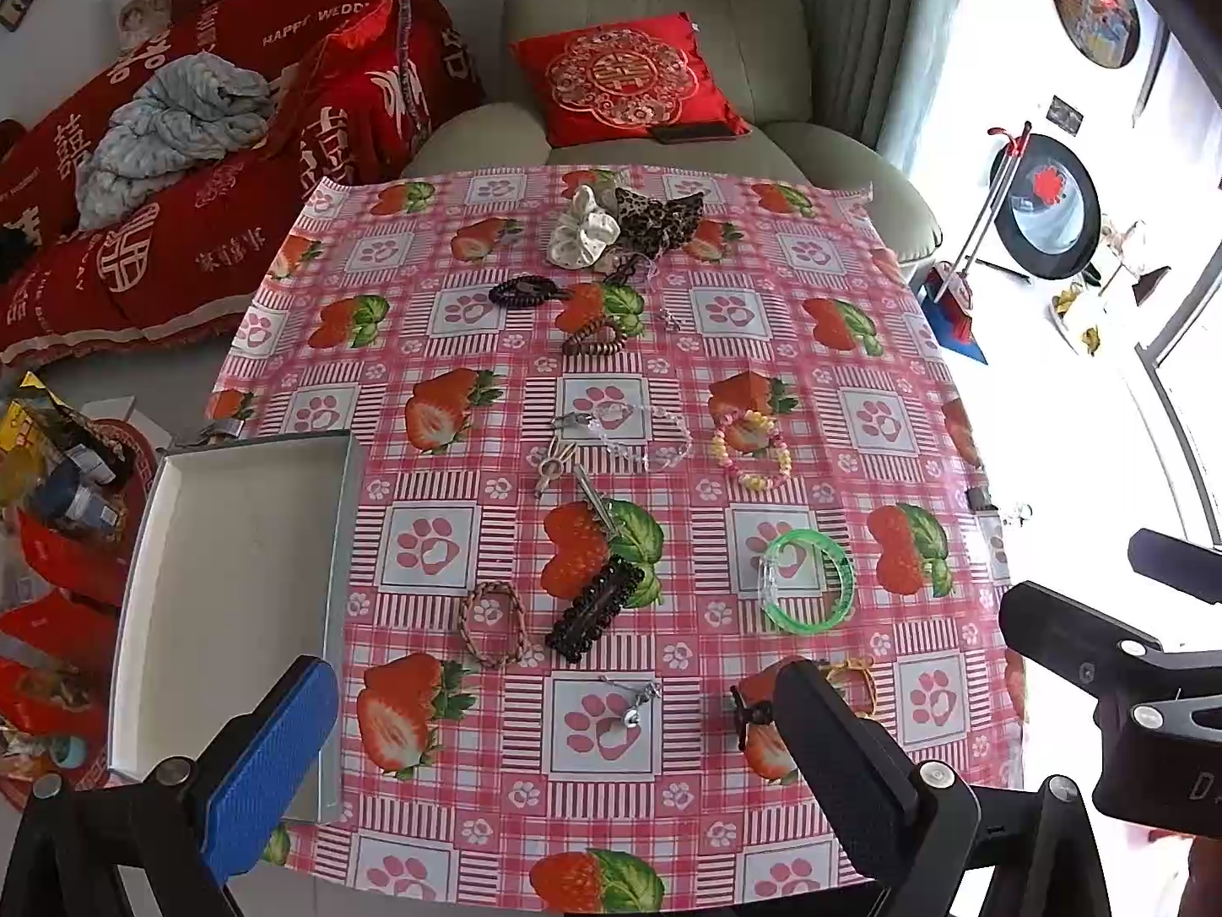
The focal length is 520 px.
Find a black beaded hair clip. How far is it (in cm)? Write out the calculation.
Location: (614, 583)
Endpoints: (559, 653), (630, 563)
Size in pixels = sqrt((630 - 559)^2 + (653 - 563)^2) = 115 px
Actual size ≈ 7.8 cm
Distance = focal length * actual size / size in pixels = 520 * 7.8 / 115 = 35.3 cm
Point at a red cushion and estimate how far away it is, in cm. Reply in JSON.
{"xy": [614, 80], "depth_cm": 78.0}
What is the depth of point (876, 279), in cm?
48.0
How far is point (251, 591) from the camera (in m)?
0.355
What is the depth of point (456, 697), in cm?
32.4
